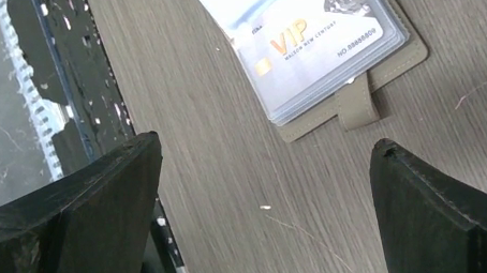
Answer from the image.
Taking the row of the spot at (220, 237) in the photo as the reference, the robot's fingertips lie above it.
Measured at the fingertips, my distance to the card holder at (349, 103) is 0.12 m.
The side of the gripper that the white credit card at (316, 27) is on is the right.
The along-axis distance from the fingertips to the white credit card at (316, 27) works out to 0.11 m.
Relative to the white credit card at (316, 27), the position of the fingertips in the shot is lower.
